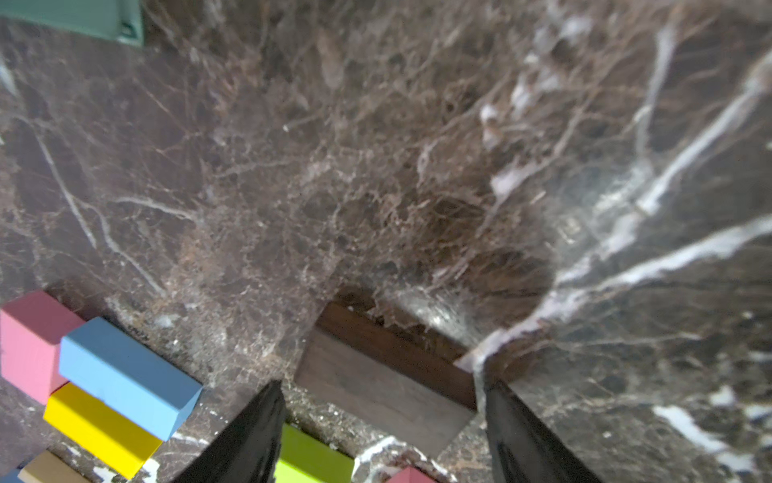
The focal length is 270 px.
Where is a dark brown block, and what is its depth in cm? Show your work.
Location: (376, 363)
Endpoints: (366, 422), (408, 341)
Apparent size = √((408 - 366)² + (422 - 341)²) = 91 px
Physical size ≈ 3.2 cm
Depth = focal length · physical size / apparent size = 270 · 3.2 / 91 = 9.5 cm
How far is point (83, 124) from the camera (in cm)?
9.4
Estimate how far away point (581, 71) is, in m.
0.061
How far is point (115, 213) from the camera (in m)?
0.107
